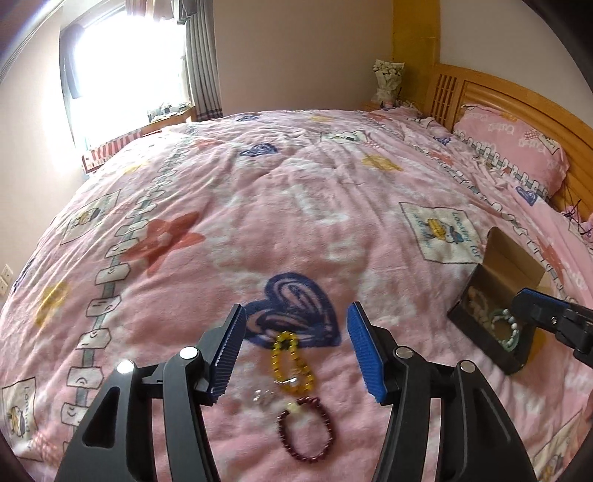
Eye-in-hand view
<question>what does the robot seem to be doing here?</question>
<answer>it looks like it's sorting beaded jewelry between the bed and a small box.</answer>
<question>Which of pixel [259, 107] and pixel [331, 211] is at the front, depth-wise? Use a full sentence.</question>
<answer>Pixel [259, 107] and pixel [331, 211] differ in depth, and the closer of them is pixel [331, 211].</answer>
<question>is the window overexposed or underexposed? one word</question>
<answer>overexposed</answer>
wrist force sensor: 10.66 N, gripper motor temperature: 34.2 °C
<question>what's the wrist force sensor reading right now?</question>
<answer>the wrist force sensor reads 10.66 N.</answer>
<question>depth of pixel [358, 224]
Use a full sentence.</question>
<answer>Looking through the camera, pixel [358, 224] is about 37.7 cm away.</answer>
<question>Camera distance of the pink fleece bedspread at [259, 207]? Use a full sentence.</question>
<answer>Along the camera's viewing axis, the pink fleece bedspread at [259, 207] is 42.2 cm out.</answer>
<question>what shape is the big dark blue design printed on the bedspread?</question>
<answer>a heart</answer>
